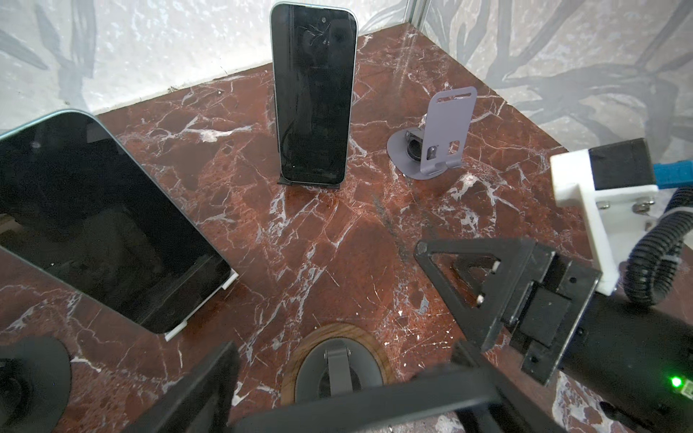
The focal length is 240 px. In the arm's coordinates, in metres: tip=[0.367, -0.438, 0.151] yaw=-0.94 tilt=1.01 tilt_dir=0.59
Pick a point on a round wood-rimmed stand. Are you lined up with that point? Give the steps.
Round wood-rimmed stand: pixel (318, 369)
Where the gripper would land if lowered vertically: (332, 365)
Offset right in the image ≈ -0.010 m
Offset up in the image ≈ -0.002 m
Image right, in the arm's axes = (cos(yaw), sin(yaw)) = (cos(-0.94), sin(-0.94)) = (0.590, -0.808)
Image up, in the arm's axes = (-sin(yaw), cos(yaw)) = (0.808, 0.590)
Move = offset right × image right + offset up × image up = -0.010 × (0.590, -0.808) + (-0.002) × (0.808, 0.590) = (-0.008, 0.007) m
Target = tip + move = (0.367, -0.438) + (-0.008, 0.007) = (0.359, -0.431) m
Length of the move = √((-0.008)² + 0.007²) = 0.011 m
Lined up (within 0.02 m)? 0.011 < 0.02, so yes
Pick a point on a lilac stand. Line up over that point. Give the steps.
Lilac stand: pixel (446, 127)
Where the gripper would land if lowered vertically: (332, 365)
Offset right in the image ≈ 0.120 m
Offset up in the image ≈ 0.211 m
Image right, in the arm's axes = (cos(yaw), sin(yaw)) = (cos(-0.94), sin(-0.94)) = (0.590, -0.808)
Image up, in the arm's axes = (-sin(yaw), cos(yaw)) = (0.808, 0.590)
Move = offset right × image right + offset up × image up = 0.120 × (0.590, -0.808) + 0.211 × (0.808, 0.590) = (0.241, 0.028) m
Target = tip + move = (0.367, -0.438) + (0.241, 0.028) = (0.608, -0.410) m
Length of the move = √(0.241² + 0.028²) = 0.243 m
Lined up to begin with (within 0.02 m)? 0.243 ≥ 0.02, so no
